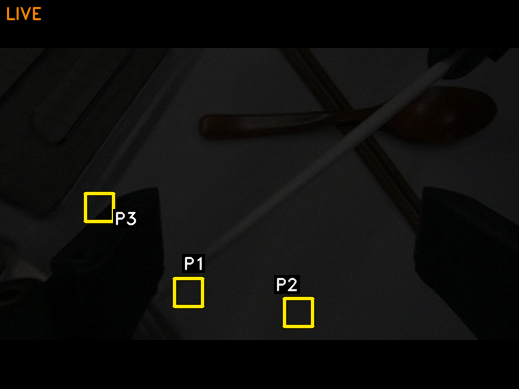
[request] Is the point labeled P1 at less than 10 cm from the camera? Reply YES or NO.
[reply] NO.
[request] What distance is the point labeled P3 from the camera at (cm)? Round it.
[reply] ~21 cm.
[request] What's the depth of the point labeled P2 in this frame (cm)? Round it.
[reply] ~19 cm.
